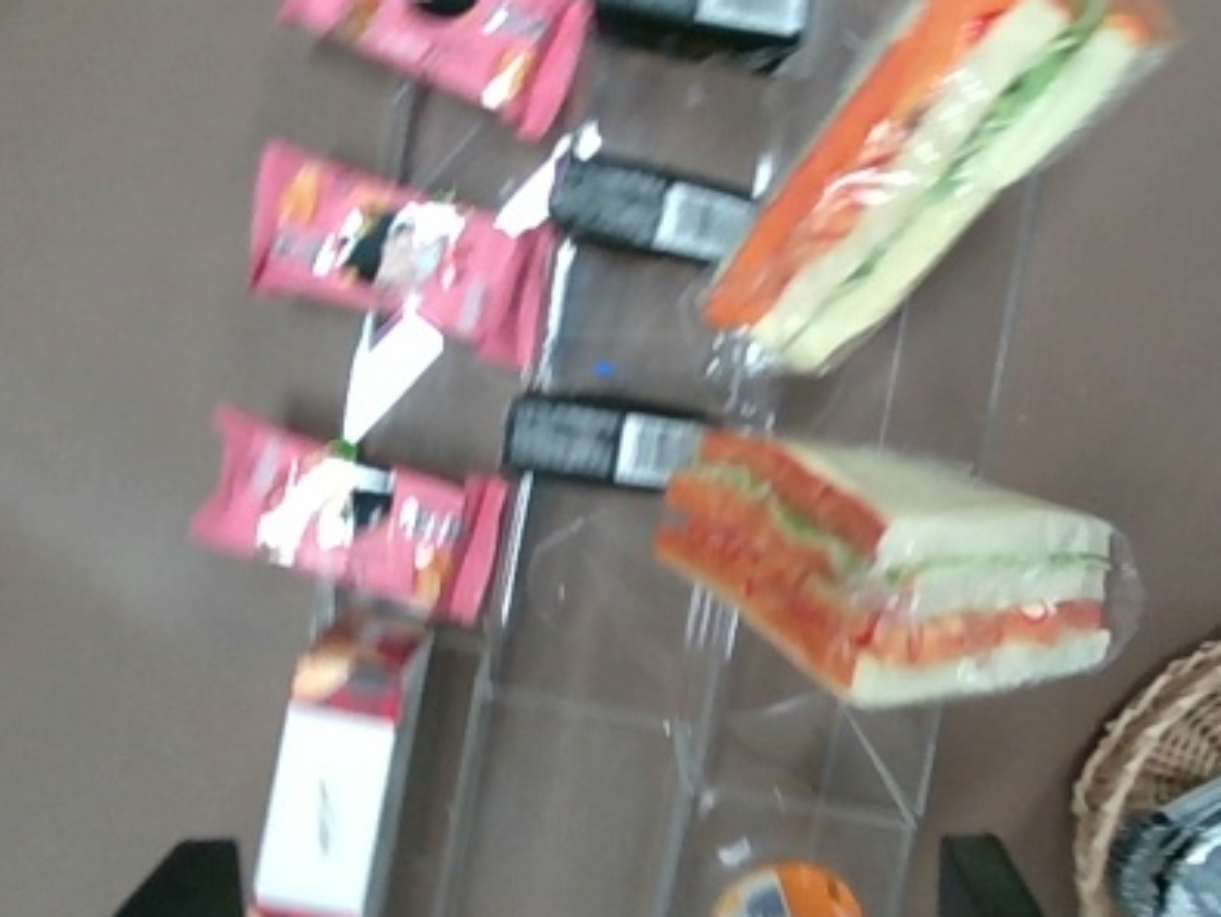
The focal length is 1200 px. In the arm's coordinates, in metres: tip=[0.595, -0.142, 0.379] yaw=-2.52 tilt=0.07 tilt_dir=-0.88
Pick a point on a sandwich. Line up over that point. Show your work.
Sandwich: at (906, 577)
Spot straight below the gripper: (655, 559)
Error right in the image ≈ 0.064 m
Error up in the image ≈ 0.011 m
Image right, in the arm's axes = (cos(yaw), sin(yaw)) = (cos(-2.52), sin(-2.52)) = (-0.813, -0.582)
Image up, in the arm's axes = (-sin(yaw), cos(yaw)) = (0.582, -0.813)
Move = error right * image right + error up * image up = 0.064 * (-0.813, -0.582) + 0.011 * (0.582, -0.813) = (-0.046, -0.046) m
Goal = tip + move = (0.595, -0.142) + (-0.046, -0.046) = (0.549, -0.188) m
Length of the move = sqrt((-0.046)^2 + (-0.046)^2) = 0.065 m
Lined up to begin with (within 0.02 m)? 0.065 >= 0.02, so no
